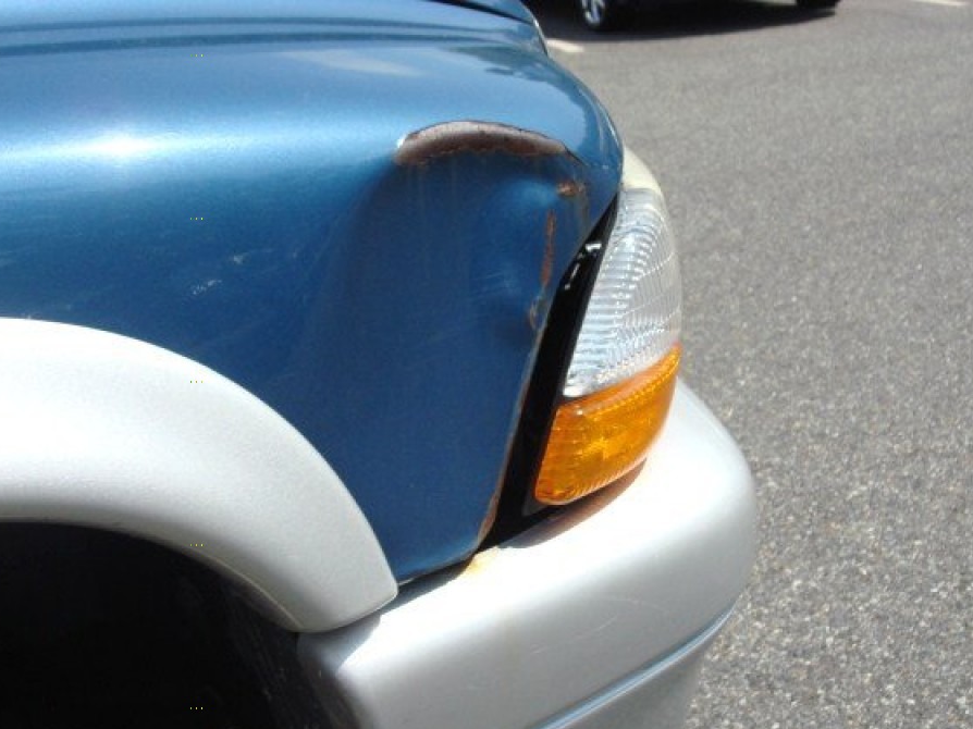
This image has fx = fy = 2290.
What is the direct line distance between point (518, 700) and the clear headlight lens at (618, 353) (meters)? Just about 0.30 meters.
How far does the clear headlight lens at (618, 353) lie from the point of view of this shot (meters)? It's roughly 1.88 meters from the lens.
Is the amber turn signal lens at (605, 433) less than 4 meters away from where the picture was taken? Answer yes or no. Yes
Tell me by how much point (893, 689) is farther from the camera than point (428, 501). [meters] Point (893, 689) is 1.01 meters farther back.
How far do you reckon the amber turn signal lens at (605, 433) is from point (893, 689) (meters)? My estimate is 1.05 meters.
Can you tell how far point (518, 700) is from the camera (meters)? I'd say 1.81 meters.
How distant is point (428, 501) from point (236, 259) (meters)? Straight line: 0.26 meters.
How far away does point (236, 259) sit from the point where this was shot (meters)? 1.67 meters from the camera.
